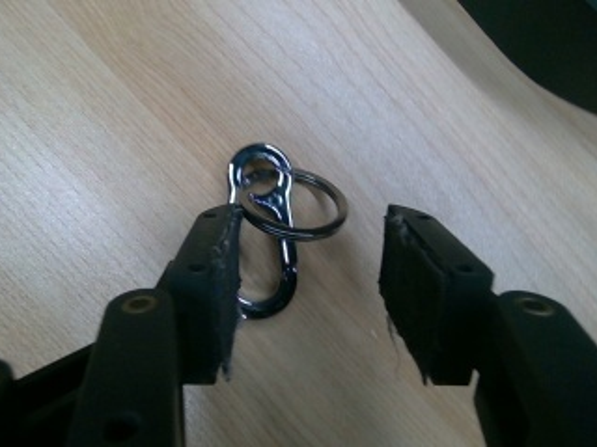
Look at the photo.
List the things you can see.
Gripper fingers, metal clip, metal ring, wooden surface, dark object in the corner
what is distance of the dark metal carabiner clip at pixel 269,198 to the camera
about 11.8cm
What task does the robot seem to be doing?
Picking up a keyring clip
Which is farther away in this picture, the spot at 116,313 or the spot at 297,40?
the spot at 297,40
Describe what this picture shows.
Two black gripper fingers are open around a shiny dark metal clip with a ring attached, lying on a light wood-grain surface.
